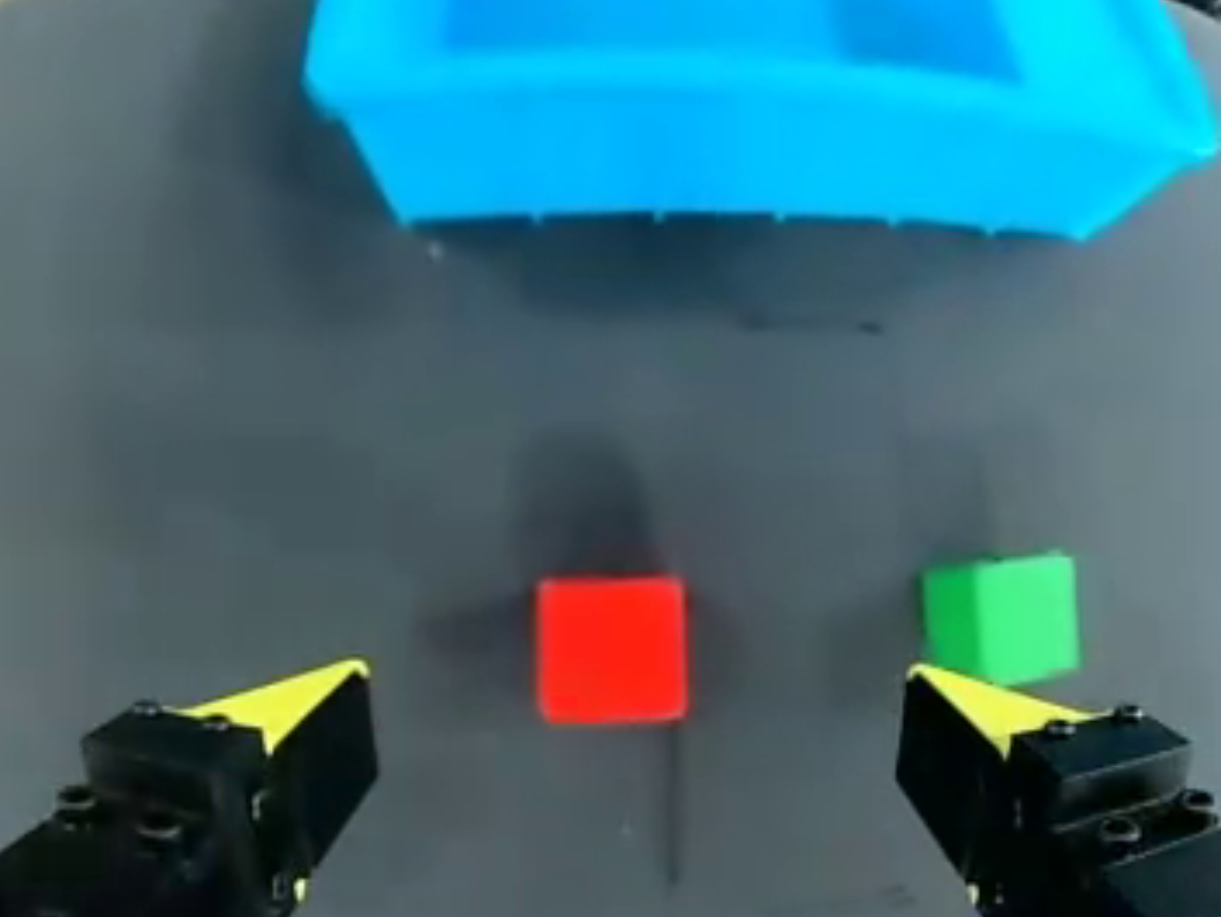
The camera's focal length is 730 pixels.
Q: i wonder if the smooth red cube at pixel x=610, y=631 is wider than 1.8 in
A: No.
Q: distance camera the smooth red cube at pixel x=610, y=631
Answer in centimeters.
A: 14.6 cm.
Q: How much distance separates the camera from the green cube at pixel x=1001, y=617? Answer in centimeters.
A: 15.2 cm.
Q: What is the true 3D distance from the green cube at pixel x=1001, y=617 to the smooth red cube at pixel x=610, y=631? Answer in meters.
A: 0.092 m.
